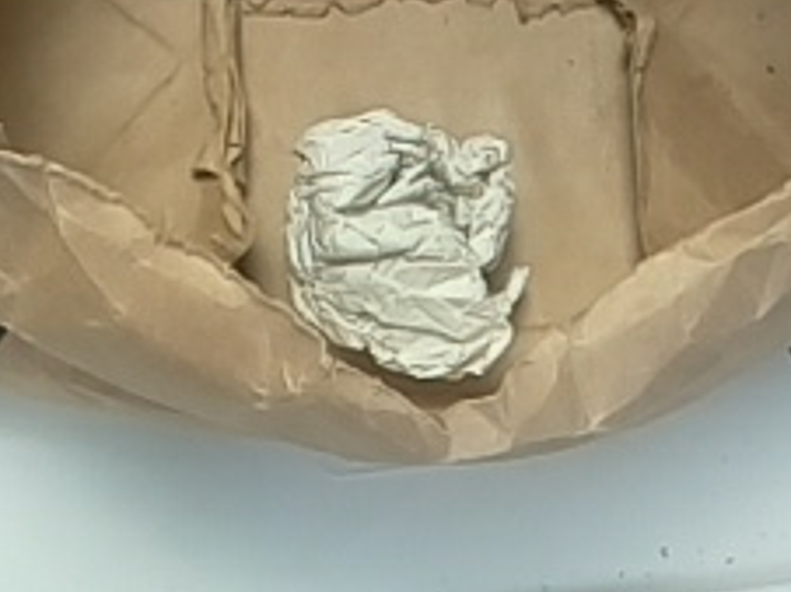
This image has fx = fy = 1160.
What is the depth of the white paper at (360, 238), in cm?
26.7
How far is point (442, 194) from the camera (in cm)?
27.5
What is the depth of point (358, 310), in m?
0.266
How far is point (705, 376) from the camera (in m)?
0.187
